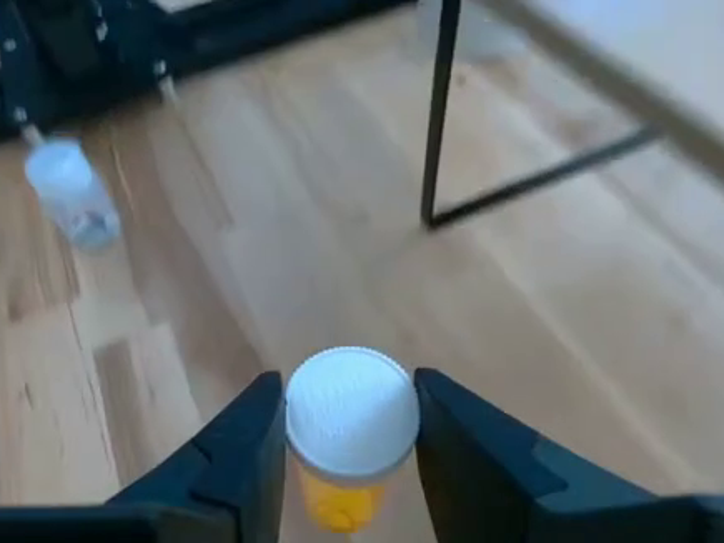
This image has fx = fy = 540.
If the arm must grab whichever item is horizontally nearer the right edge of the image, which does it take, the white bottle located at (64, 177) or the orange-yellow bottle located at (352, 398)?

the orange-yellow bottle

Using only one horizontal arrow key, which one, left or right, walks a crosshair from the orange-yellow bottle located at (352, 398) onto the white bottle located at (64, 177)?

left

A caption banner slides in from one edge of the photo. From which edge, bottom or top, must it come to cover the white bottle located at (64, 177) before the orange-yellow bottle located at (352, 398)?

top

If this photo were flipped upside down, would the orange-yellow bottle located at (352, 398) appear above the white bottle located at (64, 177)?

yes

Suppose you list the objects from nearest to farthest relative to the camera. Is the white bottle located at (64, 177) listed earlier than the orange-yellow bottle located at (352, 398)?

no

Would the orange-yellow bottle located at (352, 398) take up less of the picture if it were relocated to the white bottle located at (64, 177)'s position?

yes

